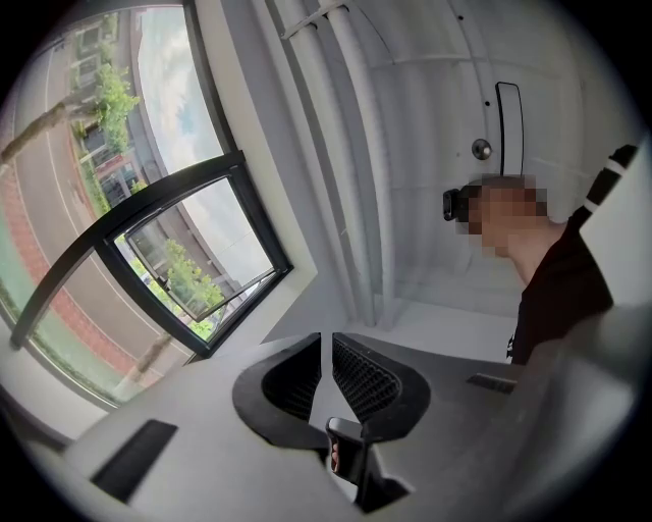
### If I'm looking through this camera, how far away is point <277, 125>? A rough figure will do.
56 cm

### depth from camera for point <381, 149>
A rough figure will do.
56 cm

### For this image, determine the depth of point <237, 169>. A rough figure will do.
70 cm

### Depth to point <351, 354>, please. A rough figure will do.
8 cm

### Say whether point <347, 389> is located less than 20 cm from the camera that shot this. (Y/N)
Y

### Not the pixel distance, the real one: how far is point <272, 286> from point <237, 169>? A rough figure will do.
79 cm

